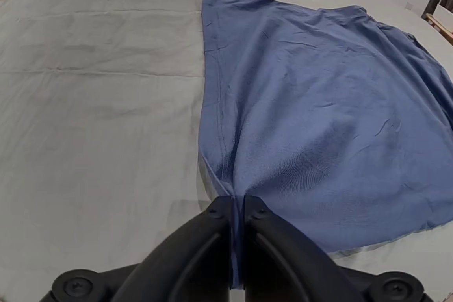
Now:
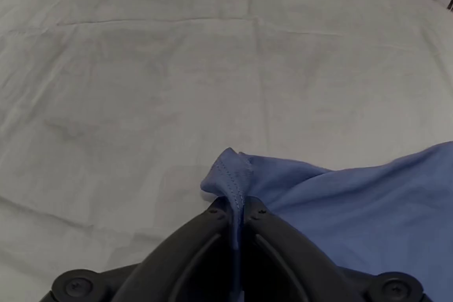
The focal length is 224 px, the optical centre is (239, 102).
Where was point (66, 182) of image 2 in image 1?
[140, 67]
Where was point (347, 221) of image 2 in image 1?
[261, 80]
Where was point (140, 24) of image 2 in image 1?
[168, 12]
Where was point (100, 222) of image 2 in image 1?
[157, 77]
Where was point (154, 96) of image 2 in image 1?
[180, 40]
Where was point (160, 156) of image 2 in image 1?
[184, 58]
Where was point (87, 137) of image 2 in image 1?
[149, 53]
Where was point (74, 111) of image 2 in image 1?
[140, 45]
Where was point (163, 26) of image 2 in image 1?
[181, 14]
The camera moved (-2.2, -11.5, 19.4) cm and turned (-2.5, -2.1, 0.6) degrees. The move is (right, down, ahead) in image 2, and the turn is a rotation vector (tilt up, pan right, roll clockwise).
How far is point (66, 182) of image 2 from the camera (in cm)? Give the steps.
In image 1: (140, 67)
Lens distortion: too large to triangulate
Depth by eye ~ 11.0 cm
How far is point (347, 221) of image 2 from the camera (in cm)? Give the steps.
In image 1: (261, 80)
Lens distortion: too large to triangulate
Depth by eye ~ 11.0 cm
